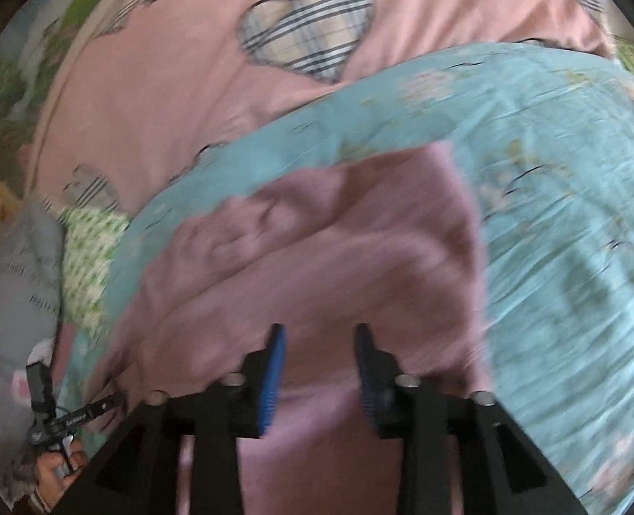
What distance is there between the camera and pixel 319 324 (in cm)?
20.4

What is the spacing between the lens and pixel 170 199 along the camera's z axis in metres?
0.428

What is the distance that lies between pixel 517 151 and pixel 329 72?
26.9 cm

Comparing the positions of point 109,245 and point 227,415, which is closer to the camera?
point 227,415

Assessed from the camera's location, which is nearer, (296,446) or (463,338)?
(463,338)

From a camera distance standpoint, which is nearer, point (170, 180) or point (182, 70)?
point (182, 70)

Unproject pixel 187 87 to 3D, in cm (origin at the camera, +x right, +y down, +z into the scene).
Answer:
(-19.2, -25.4, 29.5)

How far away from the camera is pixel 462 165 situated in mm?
191

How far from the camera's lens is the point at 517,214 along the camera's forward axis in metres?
0.156

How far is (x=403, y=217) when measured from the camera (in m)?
0.196

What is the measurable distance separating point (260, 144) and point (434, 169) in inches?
9.99

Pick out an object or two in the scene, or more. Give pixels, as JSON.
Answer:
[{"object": "turquoise sheet", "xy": [577, 196]}]

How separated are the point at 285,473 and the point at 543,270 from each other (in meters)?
0.252

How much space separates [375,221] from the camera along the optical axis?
207 mm

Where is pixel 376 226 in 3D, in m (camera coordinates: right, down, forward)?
(0.047, -0.025, 0.206)

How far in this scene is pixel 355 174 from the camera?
23.4cm

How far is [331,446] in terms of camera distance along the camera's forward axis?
154 millimetres

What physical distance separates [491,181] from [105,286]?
752mm
